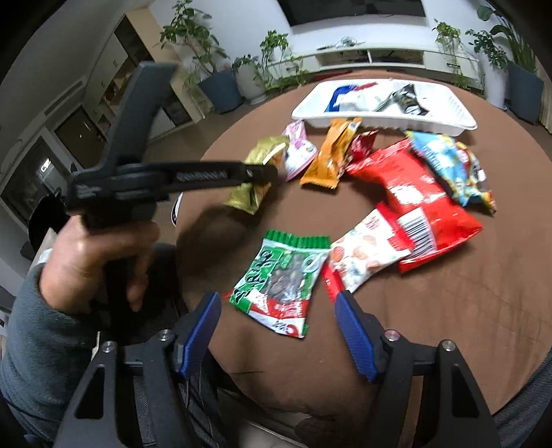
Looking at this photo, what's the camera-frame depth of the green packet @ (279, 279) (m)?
Around 0.147 m.
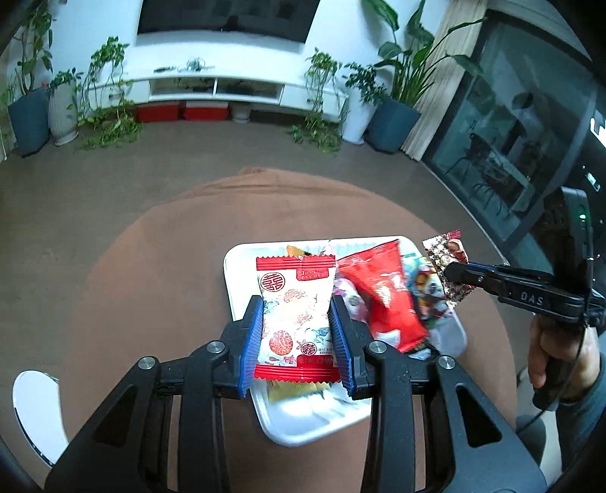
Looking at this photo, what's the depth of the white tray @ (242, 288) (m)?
Around 0.231 m.
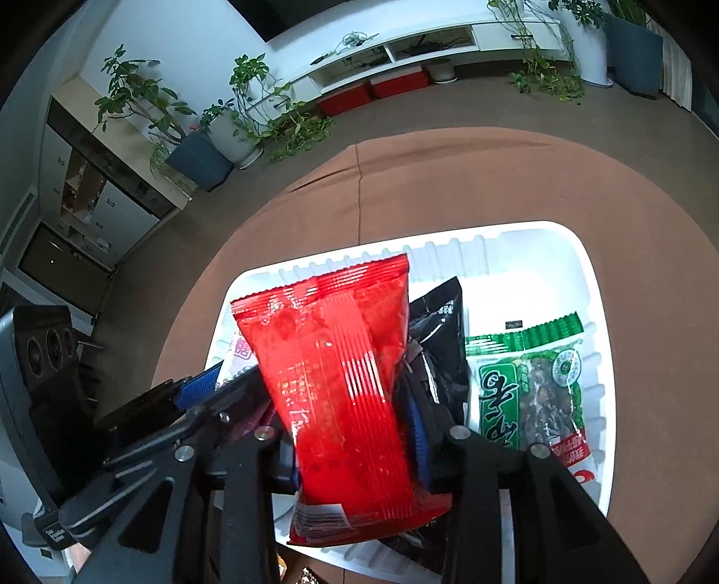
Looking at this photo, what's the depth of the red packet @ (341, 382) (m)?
Around 0.079 m.
